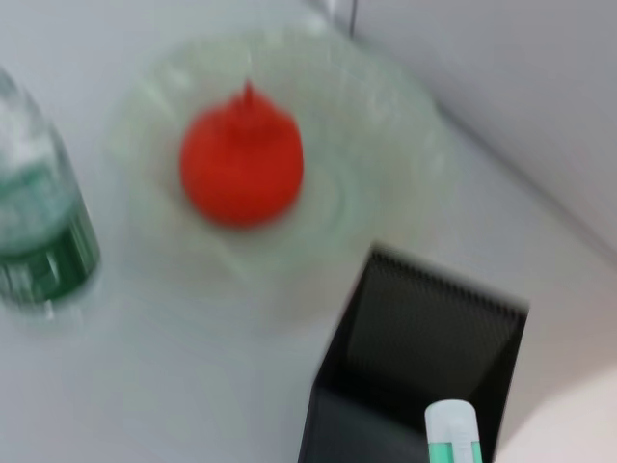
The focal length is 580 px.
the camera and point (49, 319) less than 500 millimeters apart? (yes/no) yes
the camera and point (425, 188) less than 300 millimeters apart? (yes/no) no
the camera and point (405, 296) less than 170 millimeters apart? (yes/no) no
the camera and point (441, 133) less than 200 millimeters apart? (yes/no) no
